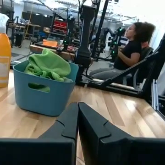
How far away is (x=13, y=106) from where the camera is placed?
43.1 centimetres

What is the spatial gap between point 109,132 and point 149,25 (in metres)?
2.438

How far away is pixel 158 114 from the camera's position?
655 millimetres

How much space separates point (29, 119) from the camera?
39.6cm

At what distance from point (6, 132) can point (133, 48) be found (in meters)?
2.171

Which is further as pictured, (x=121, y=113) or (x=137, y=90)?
(x=137, y=90)

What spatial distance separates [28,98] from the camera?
0.401 metres

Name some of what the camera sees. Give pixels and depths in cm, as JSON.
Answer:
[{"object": "person", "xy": [133, 41], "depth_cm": 223.5}]

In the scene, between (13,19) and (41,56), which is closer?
(41,56)

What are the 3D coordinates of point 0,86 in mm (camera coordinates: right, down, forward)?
(-303, 13, 516)

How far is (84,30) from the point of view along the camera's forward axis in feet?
2.461

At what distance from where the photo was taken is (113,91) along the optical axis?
31.06 inches

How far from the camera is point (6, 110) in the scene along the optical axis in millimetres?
404

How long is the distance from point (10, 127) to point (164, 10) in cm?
493.3

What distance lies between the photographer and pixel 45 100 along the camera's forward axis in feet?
1.308

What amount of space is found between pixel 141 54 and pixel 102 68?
624mm

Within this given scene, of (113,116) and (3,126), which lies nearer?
(3,126)

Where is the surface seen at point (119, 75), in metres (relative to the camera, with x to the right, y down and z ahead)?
(0.179, -0.035, 0.768)
